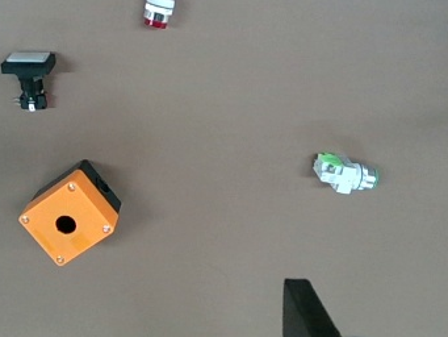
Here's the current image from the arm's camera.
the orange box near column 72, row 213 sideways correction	Left: 3.5 in
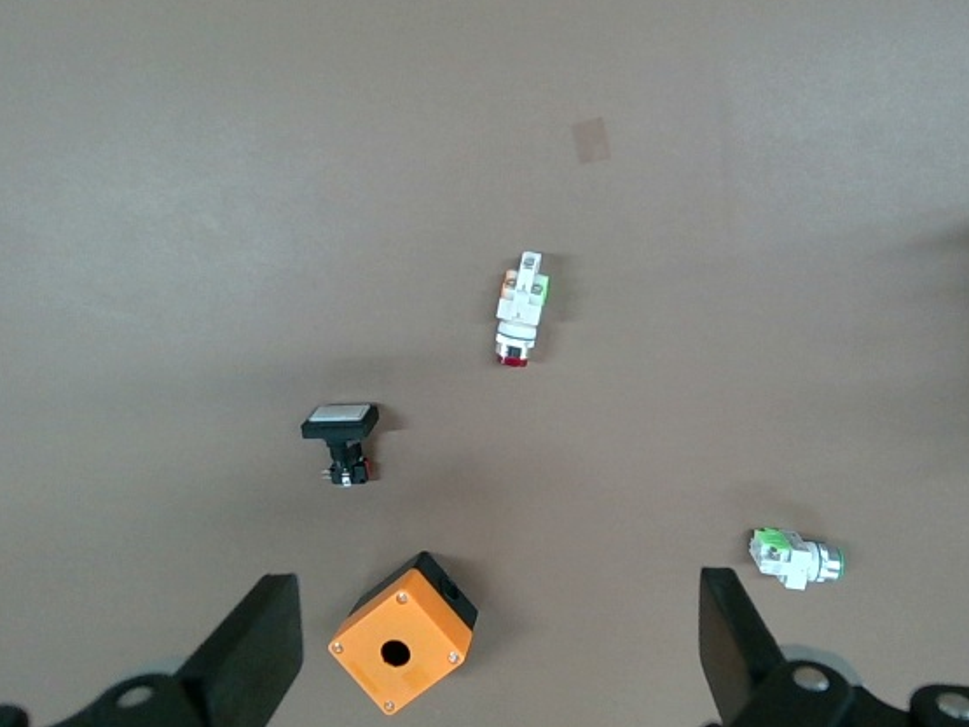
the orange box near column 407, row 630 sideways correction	Left: 3.6 in
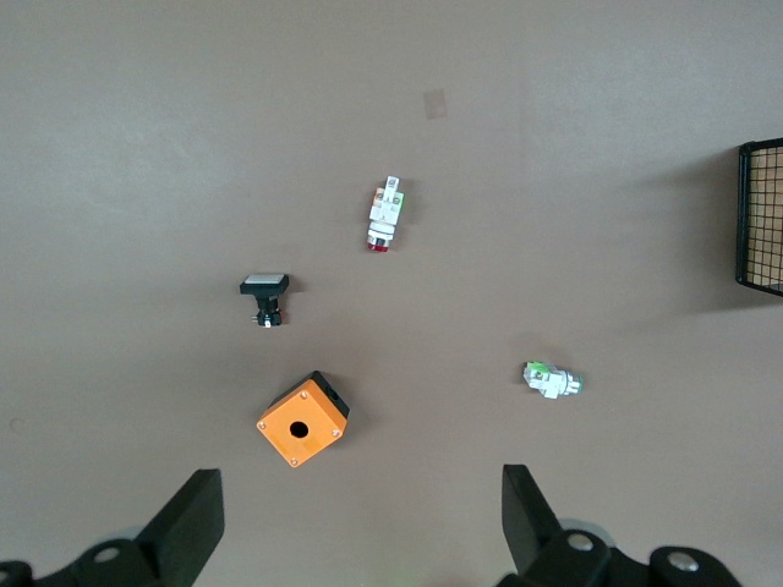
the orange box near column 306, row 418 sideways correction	Left: 3.6 in
